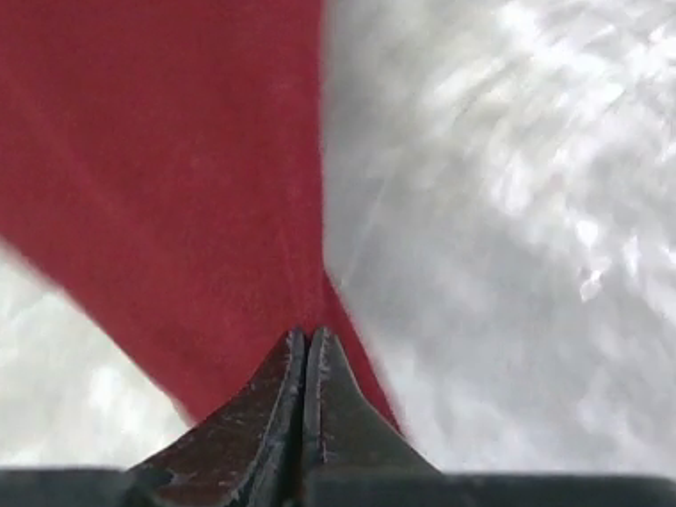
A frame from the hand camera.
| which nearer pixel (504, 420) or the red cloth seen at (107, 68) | The red cloth seen at (107, 68). |
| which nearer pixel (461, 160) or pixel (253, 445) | Pixel (253, 445). |
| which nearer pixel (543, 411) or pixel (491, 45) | Pixel (491, 45). |
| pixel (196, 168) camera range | 9.2 in. |
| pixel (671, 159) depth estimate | 9.4 in. |
